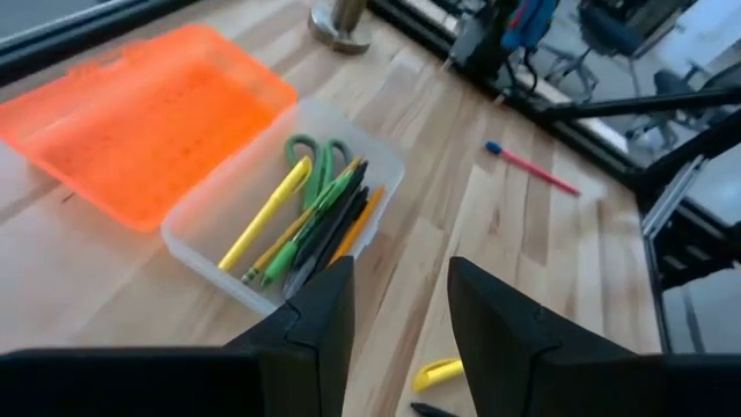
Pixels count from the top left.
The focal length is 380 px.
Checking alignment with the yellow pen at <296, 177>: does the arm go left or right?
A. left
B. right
A
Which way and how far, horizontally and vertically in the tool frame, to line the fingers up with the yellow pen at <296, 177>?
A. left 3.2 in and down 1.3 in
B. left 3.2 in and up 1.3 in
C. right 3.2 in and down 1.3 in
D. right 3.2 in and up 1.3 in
A
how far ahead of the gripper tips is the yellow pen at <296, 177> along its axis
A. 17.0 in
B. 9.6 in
B
